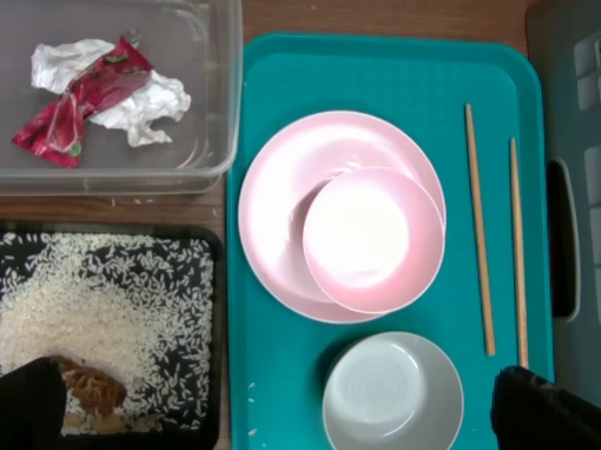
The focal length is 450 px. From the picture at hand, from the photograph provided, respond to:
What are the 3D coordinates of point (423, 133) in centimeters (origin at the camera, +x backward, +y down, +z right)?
(-43.5, -8.8, 11.7)

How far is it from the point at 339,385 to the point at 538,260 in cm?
22.6

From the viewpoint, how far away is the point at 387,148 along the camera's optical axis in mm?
409

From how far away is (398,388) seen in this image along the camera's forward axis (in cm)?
41.3

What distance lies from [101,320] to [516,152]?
0.416 meters

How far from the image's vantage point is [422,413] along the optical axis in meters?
0.405

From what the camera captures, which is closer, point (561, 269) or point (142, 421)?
point (142, 421)

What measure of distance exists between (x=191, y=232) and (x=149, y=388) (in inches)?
5.40

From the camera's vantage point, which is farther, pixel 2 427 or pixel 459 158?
pixel 459 158

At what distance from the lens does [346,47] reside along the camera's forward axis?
0.417 meters

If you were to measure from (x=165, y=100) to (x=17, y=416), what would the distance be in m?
0.334

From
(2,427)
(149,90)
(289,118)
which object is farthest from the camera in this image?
(289,118)

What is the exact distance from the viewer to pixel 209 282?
15.35 inches

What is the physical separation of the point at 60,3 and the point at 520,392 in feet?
1.458

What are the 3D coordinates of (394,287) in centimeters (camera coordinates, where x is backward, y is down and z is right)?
(-39.0, 5.4, 8.0)

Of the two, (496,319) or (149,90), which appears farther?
(496,319)

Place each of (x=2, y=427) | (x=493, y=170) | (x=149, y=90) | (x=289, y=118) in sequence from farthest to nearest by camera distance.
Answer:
(x=493, y=170)
(x=289, y=118)
(x=149, y=90)
(x=2, y=427)

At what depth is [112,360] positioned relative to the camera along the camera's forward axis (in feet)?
1.211

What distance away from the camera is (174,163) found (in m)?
0.388

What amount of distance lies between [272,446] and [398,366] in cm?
13.3

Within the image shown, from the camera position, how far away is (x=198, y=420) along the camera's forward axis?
38.0 cm

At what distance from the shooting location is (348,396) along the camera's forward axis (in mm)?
405

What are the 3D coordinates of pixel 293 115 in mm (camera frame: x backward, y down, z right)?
(-414, -101, -7)
